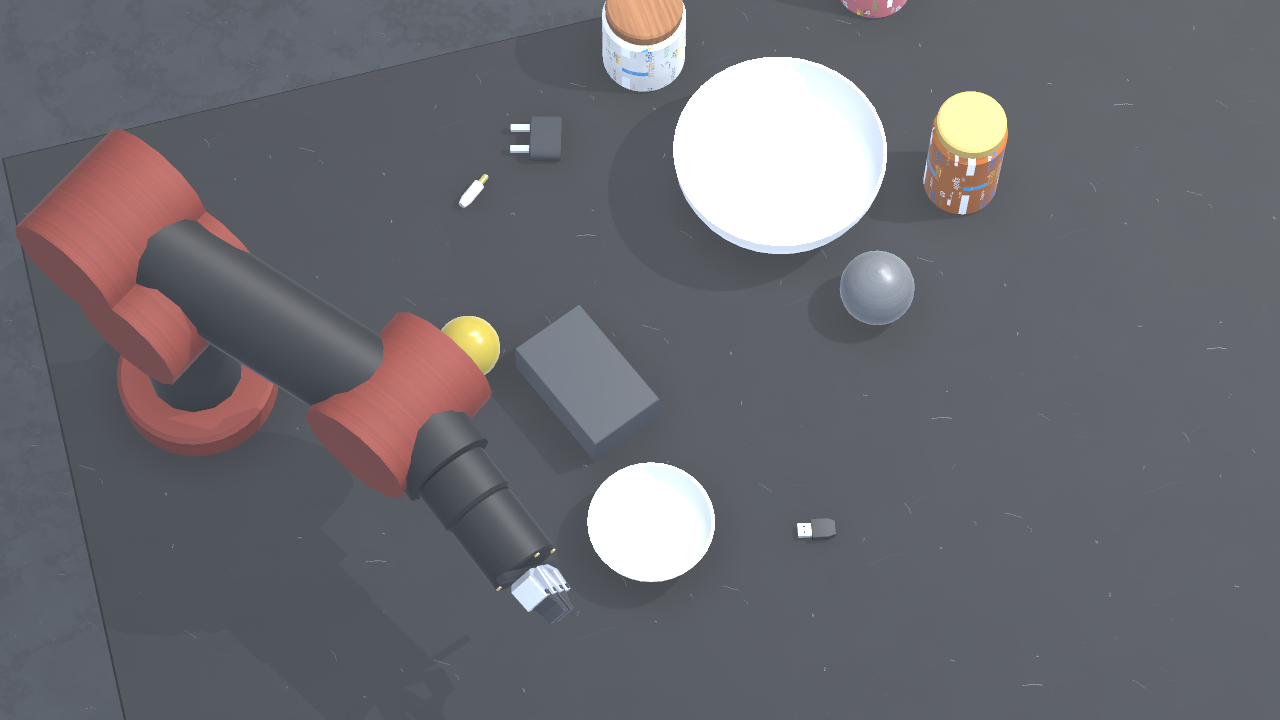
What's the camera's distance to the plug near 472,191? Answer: 2.97 m
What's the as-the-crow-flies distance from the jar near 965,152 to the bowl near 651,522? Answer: 0.43 m
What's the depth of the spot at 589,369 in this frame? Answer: 2.86 m
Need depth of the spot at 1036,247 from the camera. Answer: 2.95 m
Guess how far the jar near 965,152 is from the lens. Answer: 2.86 m
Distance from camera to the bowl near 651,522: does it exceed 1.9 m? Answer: Yes
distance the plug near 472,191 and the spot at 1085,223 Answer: 0.56 m
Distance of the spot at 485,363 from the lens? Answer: 2.86 m
